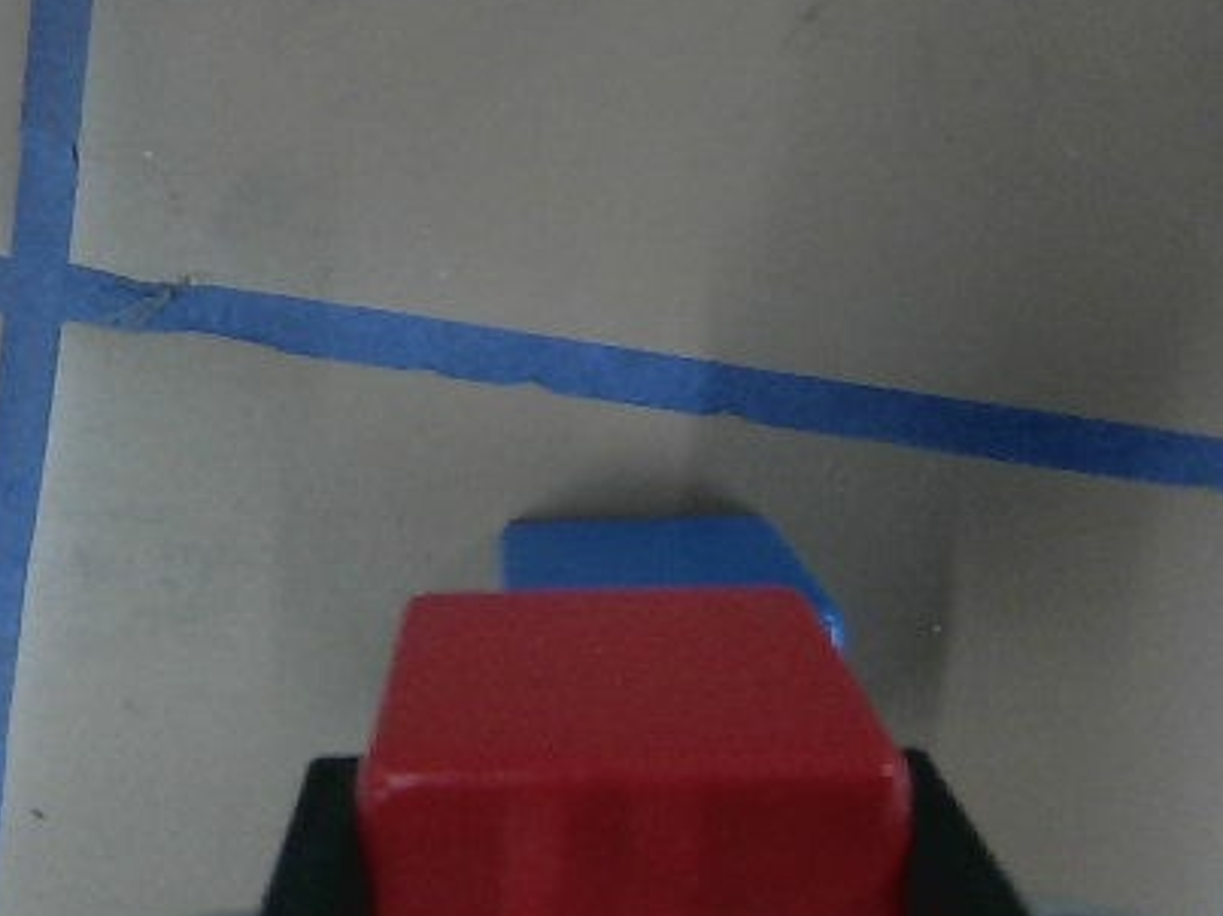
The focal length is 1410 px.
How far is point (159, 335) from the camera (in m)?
0.243
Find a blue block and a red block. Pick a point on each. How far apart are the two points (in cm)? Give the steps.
Blue block: pixel (729, 547), depth ≈ 23.7 cm
Red block: pixel (635, 805), depth ≈ 12.6 cm
Difference across the image ≈ 2.6 cm
Depth difference = 23.7 - 12.6 = 11.1 cm
Total distance = √(difference across the image² + depth difference²) = √(2.6² + 11.1²) = 11.4 cm
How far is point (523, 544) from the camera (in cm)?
24.0
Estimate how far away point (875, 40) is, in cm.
24.0
